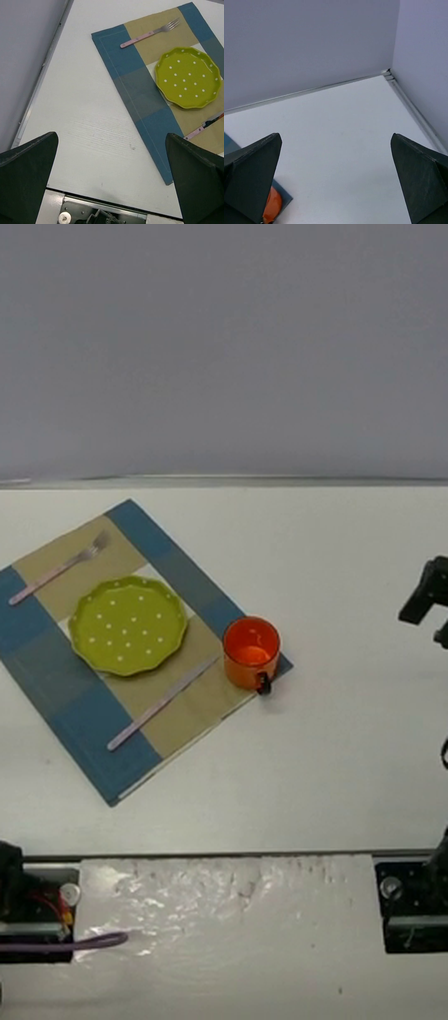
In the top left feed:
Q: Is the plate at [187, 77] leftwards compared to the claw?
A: no
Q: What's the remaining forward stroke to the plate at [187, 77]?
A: 339 mm
